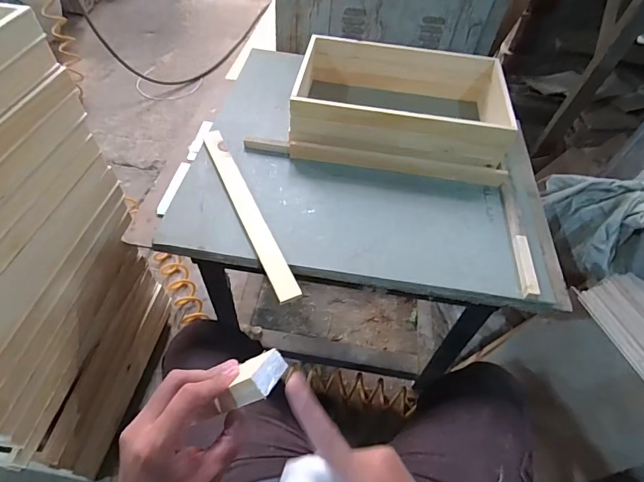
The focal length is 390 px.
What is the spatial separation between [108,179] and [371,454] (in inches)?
23.42

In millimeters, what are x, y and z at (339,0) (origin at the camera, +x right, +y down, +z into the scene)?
(60, -816, 1327)

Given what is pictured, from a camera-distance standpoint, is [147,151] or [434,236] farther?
[147,151]

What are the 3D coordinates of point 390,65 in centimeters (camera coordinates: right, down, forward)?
(15.1, -38.9, 86.7)

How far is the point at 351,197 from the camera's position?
686mm

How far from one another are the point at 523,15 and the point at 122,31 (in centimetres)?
180.3

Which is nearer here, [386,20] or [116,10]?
[386,20]

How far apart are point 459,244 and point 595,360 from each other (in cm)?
33.2

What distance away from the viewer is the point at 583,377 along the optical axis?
2.343ft

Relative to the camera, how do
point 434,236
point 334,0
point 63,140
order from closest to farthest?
point 63,140 → point 434,236 → point 334,0

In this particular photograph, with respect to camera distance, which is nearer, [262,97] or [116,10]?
[262,97]

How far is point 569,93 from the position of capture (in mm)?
1266

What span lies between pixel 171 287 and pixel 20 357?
52.3 centimetres

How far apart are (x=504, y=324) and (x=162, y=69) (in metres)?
1.67

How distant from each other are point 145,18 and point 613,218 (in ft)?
7.36

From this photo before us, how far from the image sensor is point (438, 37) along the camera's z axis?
1.40 metres

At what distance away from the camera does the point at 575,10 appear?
1340 mm

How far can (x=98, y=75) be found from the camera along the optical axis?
1.66 m

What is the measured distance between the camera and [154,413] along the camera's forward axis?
266mm

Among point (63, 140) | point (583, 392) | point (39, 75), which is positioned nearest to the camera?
point (39, 75)

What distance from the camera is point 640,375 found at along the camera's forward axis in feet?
2.01

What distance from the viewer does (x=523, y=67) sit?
162.6 centimetres

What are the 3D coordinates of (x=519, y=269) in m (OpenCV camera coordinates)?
(0.294, 0.042, 0.582)
